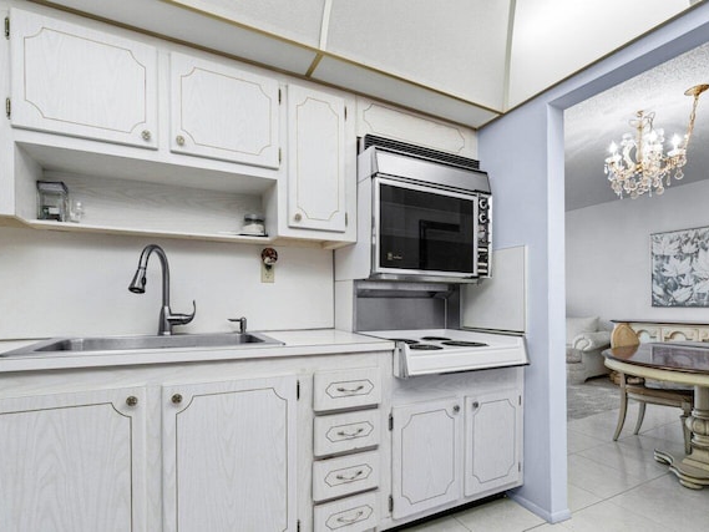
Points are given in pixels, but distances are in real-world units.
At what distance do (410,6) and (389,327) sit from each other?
5.42 feet

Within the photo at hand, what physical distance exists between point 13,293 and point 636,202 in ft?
21.5

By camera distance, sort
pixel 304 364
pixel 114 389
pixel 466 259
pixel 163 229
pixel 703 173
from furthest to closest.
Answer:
pixel 703 173
pixel 466 259
pixel 163 229
pixel 304 364
pixel 114 389

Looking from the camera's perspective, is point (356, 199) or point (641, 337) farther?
point (641, 337)

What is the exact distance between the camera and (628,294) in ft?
17.3

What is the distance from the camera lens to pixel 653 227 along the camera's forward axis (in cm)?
503

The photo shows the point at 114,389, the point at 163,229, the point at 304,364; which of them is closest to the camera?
the point at 114,389

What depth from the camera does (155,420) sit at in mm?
1251

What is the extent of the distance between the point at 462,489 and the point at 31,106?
2.42 metres

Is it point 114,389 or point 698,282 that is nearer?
point 114,389

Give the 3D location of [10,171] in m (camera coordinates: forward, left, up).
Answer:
(1.30, 1.24, 0.34)

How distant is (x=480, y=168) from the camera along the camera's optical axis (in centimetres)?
236

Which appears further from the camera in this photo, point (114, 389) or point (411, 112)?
point (411, 112)

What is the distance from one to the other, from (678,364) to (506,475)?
3.81 feet

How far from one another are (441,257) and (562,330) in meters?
0.73

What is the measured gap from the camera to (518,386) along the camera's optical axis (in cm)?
199

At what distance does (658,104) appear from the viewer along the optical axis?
2904mm

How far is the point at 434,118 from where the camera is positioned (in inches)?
88.3

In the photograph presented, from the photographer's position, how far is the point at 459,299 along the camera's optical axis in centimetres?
243

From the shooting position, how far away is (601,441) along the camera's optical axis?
2920 millimetres

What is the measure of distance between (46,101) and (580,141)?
3.97 meters

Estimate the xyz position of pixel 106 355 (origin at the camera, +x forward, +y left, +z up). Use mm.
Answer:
(1182, 804, -291)

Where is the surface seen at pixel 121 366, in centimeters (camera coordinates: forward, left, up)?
(121, 77, -33)
